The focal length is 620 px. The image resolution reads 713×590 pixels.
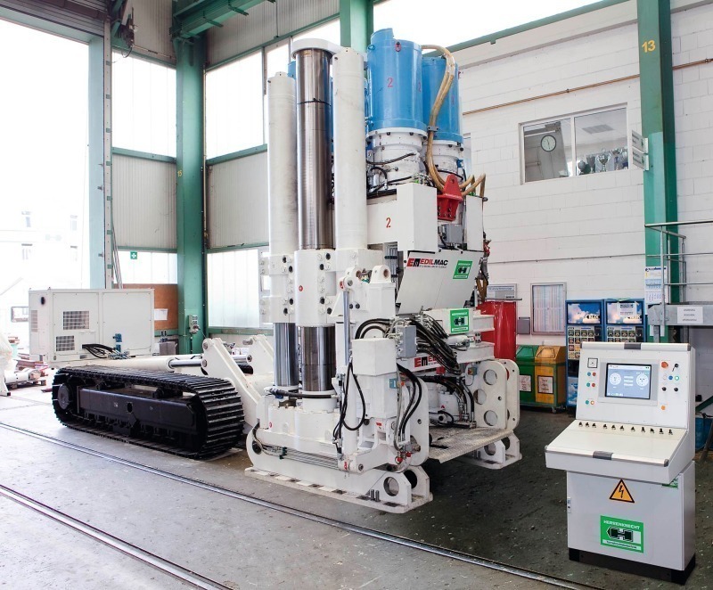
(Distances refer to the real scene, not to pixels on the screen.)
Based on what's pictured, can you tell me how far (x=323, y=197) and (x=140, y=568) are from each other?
3239mm

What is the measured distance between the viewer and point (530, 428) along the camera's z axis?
7.77 m

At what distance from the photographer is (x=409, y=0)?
10.9 metres

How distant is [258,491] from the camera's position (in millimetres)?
5504

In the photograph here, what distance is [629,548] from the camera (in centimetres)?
366

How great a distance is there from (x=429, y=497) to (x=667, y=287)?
426 centimetres

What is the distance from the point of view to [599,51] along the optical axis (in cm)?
875

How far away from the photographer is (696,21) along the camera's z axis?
7.97m

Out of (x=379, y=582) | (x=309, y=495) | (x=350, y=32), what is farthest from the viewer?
(x=350, y=32)

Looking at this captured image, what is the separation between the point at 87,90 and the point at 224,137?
3196 millimetres

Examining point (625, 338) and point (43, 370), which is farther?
point (43, 370)

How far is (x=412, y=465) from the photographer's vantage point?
198 inches

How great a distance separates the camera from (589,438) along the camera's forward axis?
3764 mm

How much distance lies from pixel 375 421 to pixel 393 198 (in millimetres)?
1875

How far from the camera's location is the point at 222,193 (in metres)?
15.4

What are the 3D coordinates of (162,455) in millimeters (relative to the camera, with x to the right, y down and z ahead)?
(-2144, 1779, 6891)

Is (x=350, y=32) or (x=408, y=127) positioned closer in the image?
(x=408, y=127)

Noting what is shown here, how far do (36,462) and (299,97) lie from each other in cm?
471

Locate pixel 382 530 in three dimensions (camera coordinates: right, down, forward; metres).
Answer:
(0.19, 1.70, 4.49)

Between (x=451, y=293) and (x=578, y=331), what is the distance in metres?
3.42

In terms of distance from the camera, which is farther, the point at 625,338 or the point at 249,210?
the point at 249,210

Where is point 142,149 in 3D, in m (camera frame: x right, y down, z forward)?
(-5.21, -3.54, 15.14)

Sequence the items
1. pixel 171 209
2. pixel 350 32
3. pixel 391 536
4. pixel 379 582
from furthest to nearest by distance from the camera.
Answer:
pixel 171 209 > pixel 350 32 > pixel 391 536 > pixel 379 582
